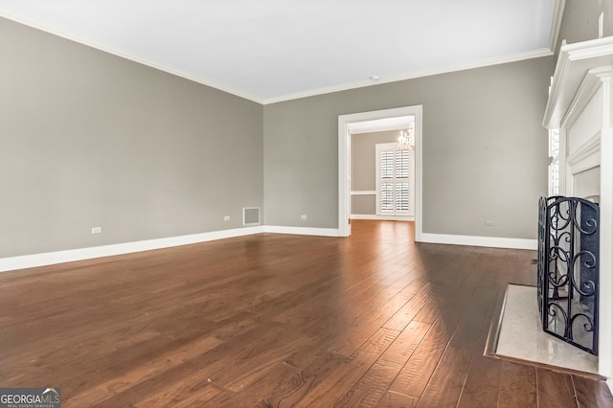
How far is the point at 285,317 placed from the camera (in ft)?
7.11

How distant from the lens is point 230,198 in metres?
6.49

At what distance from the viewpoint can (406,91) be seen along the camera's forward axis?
572 cm

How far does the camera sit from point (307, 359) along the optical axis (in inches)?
62.9

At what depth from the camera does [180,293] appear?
9.00ft

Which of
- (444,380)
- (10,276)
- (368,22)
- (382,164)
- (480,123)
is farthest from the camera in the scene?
(382,164)

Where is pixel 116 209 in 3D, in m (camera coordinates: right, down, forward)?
(-2.62, 0.07, 4.62)

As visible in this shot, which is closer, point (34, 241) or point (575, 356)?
point (575, 356)

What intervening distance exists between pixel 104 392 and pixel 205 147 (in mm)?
5062

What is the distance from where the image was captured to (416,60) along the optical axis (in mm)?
5117

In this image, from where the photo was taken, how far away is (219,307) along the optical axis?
237 cm

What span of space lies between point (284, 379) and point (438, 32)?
4.41m

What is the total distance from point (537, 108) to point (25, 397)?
6.00m

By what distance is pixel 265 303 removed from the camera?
2.47 m

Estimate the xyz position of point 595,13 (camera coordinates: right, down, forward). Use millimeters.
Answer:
(1756, -1156, 2041)

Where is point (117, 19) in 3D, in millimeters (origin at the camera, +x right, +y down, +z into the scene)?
(-2197, -2141, 3898)

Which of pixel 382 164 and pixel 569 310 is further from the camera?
pixel 382 164

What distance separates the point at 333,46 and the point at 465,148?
2.58 m

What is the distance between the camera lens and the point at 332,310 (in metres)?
2.28

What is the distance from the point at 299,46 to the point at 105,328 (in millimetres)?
4072

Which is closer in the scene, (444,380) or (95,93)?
(444,380)

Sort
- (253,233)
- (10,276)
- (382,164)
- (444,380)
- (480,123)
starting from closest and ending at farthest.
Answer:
(444,380) → (10,276) → (480,123) → (253,233) → (382,164)

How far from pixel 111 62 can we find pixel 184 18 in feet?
4.81
